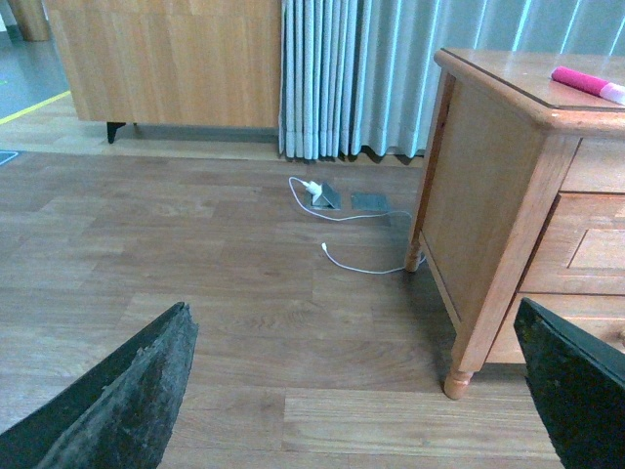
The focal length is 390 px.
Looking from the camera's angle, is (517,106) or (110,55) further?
(110,55)

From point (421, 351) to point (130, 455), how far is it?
0.784m

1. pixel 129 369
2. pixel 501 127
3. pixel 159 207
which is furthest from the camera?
pixel 159 207

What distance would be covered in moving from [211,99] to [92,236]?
76.2 cm

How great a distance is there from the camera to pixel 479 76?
541 mm

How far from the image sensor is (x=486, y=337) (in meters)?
0.586

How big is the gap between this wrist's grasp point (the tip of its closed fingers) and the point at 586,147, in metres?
0.435

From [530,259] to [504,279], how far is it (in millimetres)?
42

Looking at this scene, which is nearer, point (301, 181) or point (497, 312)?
point (497, 312)

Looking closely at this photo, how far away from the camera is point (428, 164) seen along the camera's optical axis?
32.64 inches

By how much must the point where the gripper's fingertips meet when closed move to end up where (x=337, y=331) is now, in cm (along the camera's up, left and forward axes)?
(-17.6, -4.3, 73.0)

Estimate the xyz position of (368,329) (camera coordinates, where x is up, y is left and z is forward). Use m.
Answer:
(-0.192, -0.121, 0.837)

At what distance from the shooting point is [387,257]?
1057 mm

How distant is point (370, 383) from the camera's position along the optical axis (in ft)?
2.364

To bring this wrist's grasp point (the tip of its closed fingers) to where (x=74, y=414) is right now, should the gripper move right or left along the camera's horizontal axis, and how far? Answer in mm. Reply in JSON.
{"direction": "left", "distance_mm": 49}

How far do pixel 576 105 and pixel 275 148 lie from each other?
1.395 m

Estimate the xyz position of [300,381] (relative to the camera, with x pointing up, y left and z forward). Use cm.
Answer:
(-26.1, 2.2, 72.1)

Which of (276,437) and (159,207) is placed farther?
(159,207)

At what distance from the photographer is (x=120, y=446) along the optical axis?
0.069 m

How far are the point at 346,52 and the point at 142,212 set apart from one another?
2.858 feet

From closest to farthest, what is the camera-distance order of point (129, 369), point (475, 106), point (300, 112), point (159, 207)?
point (129, 369)
point (475, 106)
point (159, 207)
point (300, 112)

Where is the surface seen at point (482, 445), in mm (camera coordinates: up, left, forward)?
(-331, -276, 625)

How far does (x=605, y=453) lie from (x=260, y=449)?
626 millimetres

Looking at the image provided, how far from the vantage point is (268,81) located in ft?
4.978

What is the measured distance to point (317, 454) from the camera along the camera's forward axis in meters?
0.607

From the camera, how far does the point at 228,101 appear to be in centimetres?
157.1

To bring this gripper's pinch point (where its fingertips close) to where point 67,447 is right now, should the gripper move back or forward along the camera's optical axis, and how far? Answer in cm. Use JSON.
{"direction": "back", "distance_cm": 4.5}
